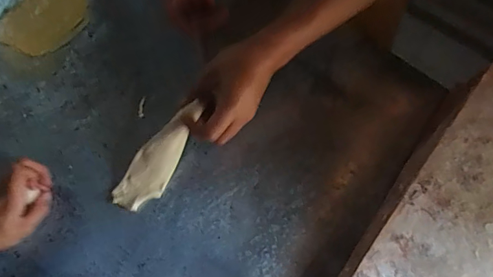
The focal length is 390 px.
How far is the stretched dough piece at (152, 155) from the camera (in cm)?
51.6
